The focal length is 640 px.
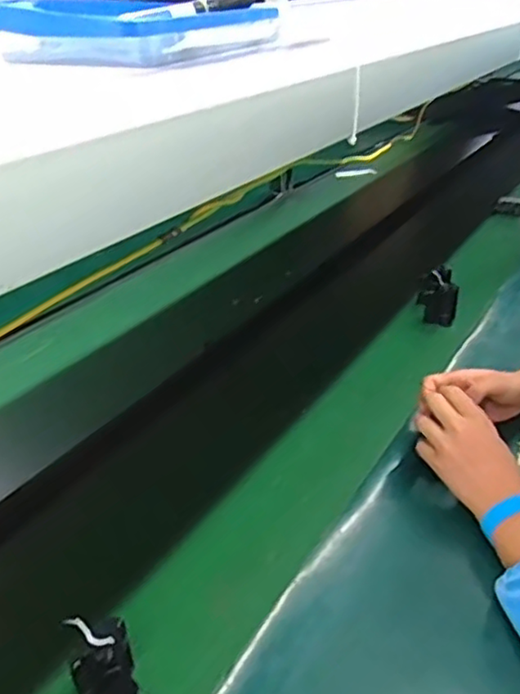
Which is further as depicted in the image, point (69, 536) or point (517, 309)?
point (517, 309)

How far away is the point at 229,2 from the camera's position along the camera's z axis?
2.013 ft

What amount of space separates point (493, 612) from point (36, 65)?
24.84 inches

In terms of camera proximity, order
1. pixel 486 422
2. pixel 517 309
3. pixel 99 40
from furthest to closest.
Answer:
pixel 517 309, pixel 486 422, pixel 99 40

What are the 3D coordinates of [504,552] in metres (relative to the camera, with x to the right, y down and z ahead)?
(0.240, 0.202, 0.633)

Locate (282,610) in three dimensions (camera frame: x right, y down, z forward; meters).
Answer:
(0.021, 0.243, 0.601)

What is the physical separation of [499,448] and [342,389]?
27.1 cm

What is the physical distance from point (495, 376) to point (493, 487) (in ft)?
0.540

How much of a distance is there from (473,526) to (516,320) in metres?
0.575

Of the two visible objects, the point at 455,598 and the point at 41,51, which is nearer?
the point at 41,51

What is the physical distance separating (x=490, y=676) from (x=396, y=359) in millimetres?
517

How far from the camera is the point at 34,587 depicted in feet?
2.364

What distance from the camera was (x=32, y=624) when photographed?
27.91 inches

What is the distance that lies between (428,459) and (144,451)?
1.085ft

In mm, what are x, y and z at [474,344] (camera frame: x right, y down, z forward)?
(336, -3, 1001)

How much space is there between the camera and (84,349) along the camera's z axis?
1119 millimetres

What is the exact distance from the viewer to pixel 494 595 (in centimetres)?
61.5

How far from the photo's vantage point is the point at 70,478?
753 mm

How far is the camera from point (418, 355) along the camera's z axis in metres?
1.036

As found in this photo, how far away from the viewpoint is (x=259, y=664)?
0.555m

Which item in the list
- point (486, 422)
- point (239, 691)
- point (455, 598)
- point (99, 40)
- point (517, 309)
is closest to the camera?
point (99, 40)

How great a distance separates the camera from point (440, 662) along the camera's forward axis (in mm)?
582

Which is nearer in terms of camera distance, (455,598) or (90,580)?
(455,598)
